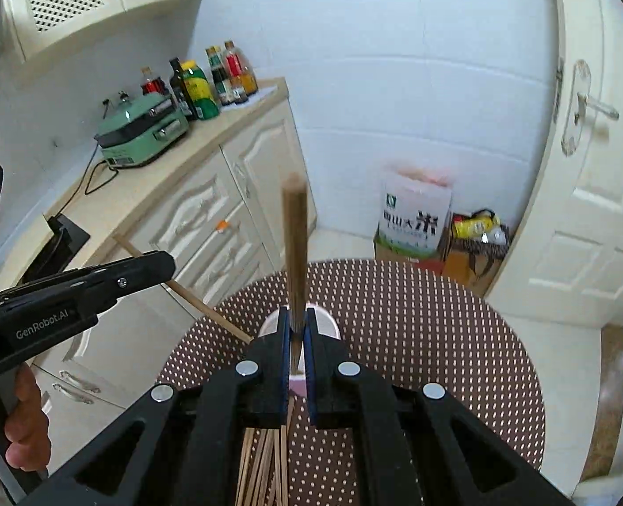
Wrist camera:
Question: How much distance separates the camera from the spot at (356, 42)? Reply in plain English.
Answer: The scene depth at the spot at (356, 42) is 66.4 centimetres.

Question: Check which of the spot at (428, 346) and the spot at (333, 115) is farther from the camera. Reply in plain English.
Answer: Given the spot at (428, 346) and the spot at (333, 115), the farther one from the lens is the spot at (333, 115).

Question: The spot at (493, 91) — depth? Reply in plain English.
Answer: The photo places the spot at (493, 91) at a depth of 57.5 centimetres.

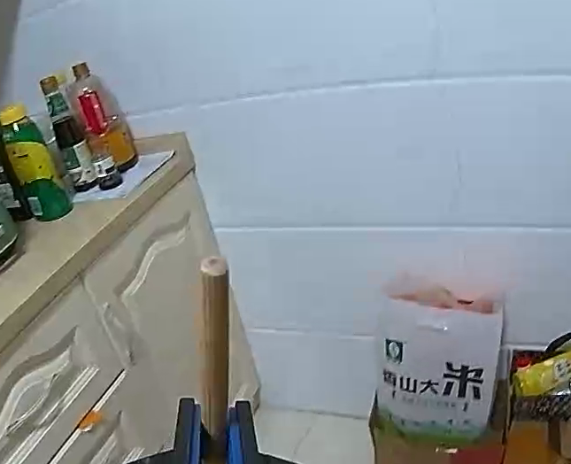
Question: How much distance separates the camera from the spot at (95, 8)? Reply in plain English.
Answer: The scene depth at the spot at (95, 8) is 102.6 centimetres.

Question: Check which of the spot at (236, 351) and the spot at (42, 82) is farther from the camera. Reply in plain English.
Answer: Given the spot at (236, 351) and the spot at (42, 82), the farther one from the lens is the spot at (236, 351).

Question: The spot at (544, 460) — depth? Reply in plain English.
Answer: The photo places the spot at (544, 460) at a depth of 96.7 centimetres.

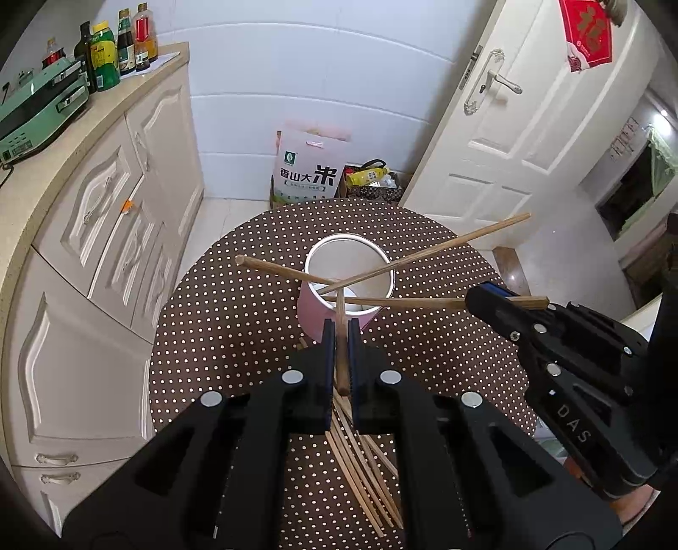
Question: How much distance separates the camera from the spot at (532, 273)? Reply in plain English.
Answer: The scene depth at the spot at (532, 273) is 140.2 centimetres.

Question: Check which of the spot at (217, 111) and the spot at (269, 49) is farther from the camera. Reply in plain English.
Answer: Given the spot at (217, 111) and the spot at (269, 49), the farther one from the lens is the spot at (217, 111).

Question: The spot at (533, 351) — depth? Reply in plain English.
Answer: The photo places the spot at (533, 351) at a depth of 8.2 centimetres.

